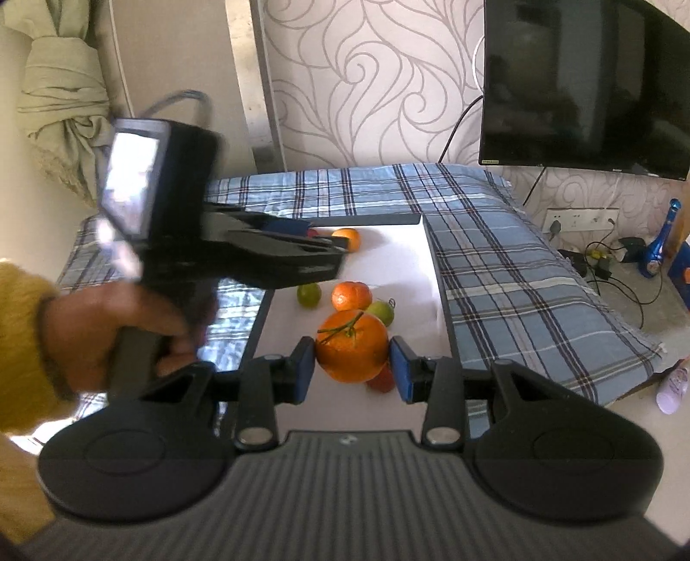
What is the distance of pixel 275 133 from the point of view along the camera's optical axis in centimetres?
66.1

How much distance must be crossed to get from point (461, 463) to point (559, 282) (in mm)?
377

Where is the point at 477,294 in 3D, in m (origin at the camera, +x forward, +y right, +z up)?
(0.338, 0.143, -0.033)

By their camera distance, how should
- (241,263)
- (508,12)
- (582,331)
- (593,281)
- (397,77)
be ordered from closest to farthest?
(241,263) → (582,331) → (508,12) → (397,77) → (593,281)

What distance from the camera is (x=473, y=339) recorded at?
0.288 meters

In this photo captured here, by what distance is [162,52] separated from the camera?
1.602 ft

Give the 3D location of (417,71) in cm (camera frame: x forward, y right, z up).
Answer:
(60.0, 14.8, 42.5)

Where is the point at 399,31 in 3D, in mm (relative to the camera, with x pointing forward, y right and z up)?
(541, 104, 494)

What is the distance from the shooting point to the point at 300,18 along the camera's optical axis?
1.694ft

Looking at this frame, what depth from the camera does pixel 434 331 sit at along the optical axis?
302 millimetres

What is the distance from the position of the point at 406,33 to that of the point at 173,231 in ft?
2.182

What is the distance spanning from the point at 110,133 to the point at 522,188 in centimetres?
105.4

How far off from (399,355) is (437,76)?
2.274ft

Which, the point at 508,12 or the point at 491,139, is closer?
the point at 508,12

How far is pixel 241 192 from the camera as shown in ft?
1.865

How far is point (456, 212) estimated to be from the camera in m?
0.479

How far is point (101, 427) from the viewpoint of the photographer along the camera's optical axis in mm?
46

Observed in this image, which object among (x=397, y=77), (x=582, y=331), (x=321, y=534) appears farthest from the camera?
(x=397, y=77)

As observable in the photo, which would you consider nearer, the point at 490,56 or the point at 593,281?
the point at 490,56

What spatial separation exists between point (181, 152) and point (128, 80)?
0.703m

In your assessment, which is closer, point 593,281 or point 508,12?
point 508,12

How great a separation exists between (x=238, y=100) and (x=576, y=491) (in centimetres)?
72.3

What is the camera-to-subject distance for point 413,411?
23.8 cm
